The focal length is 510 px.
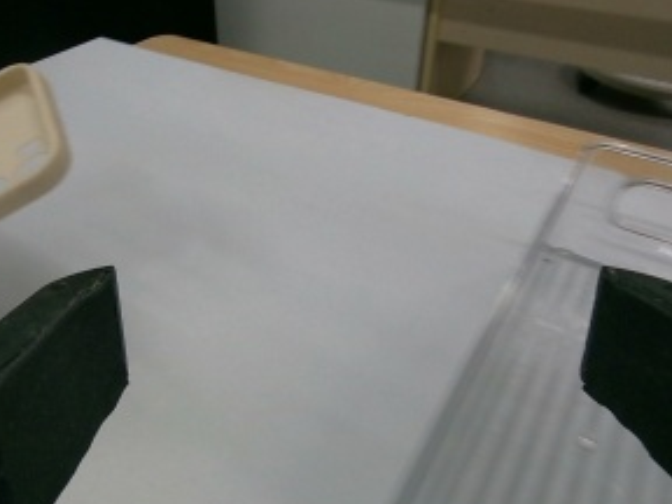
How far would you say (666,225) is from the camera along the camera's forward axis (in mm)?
342

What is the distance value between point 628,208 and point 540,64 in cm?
203.9

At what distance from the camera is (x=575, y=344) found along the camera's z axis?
0.862ft

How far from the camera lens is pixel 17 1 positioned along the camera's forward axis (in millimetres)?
1149

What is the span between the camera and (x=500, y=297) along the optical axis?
0.291 meters

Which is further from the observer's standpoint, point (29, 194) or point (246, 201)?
point (246, 201)

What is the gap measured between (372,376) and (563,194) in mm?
213

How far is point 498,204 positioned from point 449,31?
1.242 metres

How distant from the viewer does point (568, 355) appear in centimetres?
25.7

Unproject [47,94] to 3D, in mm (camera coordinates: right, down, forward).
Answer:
(-134, -73, 226)

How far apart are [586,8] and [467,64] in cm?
61.4

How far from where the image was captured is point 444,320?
275 millimetres

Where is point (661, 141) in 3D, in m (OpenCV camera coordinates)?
(1.033, -0.353, 1.666)

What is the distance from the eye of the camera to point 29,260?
30.3 cm

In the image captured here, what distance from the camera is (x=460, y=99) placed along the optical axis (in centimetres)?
189.6

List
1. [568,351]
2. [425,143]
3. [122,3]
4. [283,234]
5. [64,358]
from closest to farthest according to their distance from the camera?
1. [64,358]
2. [568,351]
3. [283,234]
4. [425,143]
5. [122,3]

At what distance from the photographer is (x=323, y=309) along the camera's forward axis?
279 mm

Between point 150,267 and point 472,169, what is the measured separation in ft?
0.803

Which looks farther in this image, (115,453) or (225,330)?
(225,330)

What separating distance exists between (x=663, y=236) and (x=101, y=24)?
1462mm

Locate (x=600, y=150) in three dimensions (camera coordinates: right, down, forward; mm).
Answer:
(231, -89, 456)

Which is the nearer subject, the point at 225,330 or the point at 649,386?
the point at 649,386

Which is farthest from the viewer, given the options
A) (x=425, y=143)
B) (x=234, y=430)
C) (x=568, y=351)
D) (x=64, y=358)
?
(x=425, y=143)
